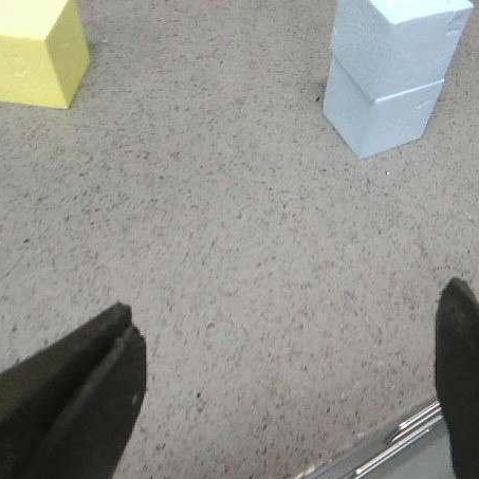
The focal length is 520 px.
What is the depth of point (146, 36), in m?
0.46
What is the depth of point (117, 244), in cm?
33.4
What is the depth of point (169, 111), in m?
0.41
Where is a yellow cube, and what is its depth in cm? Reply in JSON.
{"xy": [24, 47], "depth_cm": 35.1}
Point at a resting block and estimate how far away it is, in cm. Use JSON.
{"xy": [378, 126], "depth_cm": 37.5}
